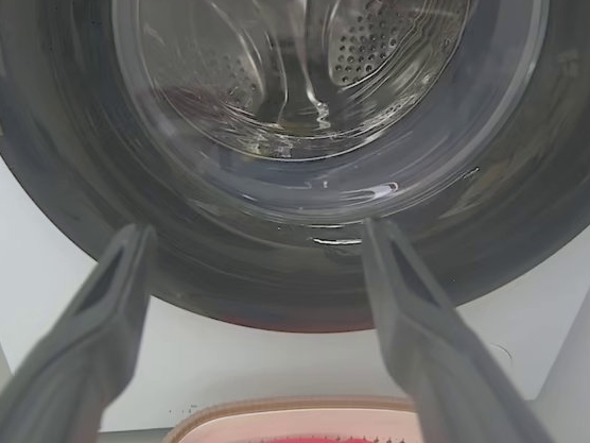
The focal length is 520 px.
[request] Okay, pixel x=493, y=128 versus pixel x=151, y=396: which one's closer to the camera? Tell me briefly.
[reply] Pixel x=493, y=128.
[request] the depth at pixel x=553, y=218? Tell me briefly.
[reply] 0.403 meters from the camera.
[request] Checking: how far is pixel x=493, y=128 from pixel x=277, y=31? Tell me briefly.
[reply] About 0.183 meters apart.
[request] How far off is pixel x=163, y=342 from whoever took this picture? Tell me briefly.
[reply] That's 0.520 meters.
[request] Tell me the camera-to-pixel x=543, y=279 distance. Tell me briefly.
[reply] 0.533 meters from the camera.
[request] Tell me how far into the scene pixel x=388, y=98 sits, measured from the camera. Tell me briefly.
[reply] Depth: 0.447 meters.
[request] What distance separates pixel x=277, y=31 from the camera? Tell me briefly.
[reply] 0.402 meters or so.
